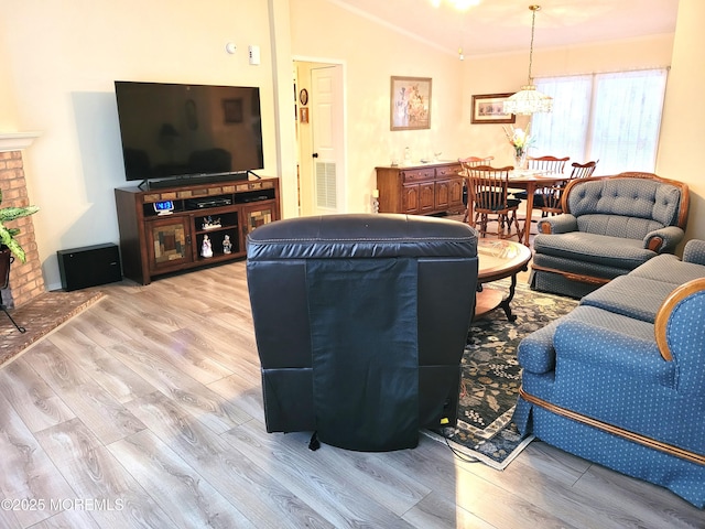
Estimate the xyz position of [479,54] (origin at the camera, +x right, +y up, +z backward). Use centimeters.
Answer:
(206, 339, -823)

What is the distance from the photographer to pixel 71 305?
4090mm

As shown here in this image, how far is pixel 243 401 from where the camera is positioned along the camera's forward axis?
8.91 ft

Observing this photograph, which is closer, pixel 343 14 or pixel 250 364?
pixel 250 364

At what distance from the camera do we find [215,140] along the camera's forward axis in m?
5.21

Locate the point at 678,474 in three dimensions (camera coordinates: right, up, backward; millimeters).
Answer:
(1247, -804, -1951)

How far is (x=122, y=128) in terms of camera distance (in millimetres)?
4523

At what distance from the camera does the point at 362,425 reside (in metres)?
2.18

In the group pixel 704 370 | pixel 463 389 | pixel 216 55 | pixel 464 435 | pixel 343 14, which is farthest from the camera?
pixel 343 14

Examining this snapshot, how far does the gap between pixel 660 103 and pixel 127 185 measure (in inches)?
260

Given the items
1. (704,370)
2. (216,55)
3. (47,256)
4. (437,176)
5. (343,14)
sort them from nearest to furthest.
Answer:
(704,370) → (47,256) → (216,55) → (343,14) → (437,176)

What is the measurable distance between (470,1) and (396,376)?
415 centimetres

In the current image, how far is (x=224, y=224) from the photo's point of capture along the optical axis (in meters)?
5.40

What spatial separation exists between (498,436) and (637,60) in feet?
21.0

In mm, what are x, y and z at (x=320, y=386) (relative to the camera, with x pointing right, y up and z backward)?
(-135, -505, -2115)

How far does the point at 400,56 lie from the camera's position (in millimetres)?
7430

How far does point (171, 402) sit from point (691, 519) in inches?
93.0

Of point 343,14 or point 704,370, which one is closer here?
point 704,370

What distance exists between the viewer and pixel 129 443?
2.35 m

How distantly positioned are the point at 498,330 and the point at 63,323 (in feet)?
10.5

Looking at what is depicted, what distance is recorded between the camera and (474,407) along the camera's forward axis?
2600 mm

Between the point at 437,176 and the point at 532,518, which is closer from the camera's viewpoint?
the point at 532,518

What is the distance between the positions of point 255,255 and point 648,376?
159 cm
